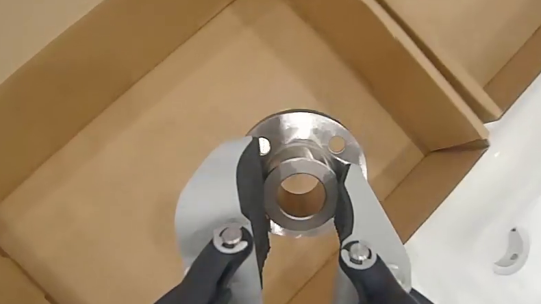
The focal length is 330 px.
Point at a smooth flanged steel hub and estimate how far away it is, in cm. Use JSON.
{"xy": [305, 154], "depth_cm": 12.3}
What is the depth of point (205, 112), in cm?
25.3
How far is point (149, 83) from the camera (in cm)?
24.8
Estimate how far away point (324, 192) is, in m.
0.129
